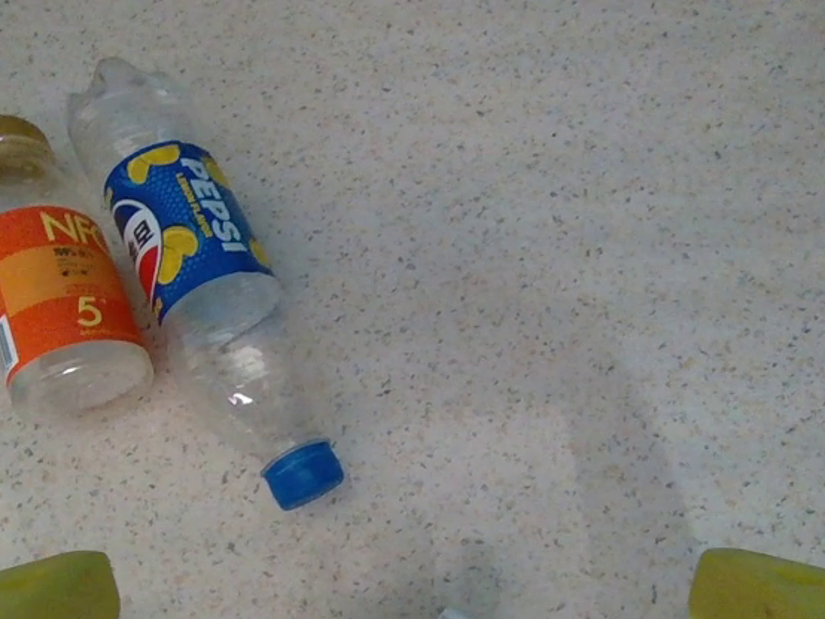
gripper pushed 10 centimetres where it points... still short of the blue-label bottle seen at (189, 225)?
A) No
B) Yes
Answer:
B)
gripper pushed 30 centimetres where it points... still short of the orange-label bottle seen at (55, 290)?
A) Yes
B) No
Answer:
B)
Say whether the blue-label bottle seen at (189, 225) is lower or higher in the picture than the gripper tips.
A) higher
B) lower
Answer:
A)
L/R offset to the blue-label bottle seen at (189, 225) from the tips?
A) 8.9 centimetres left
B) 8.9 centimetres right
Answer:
A)
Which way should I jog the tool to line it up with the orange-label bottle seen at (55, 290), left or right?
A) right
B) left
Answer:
B)
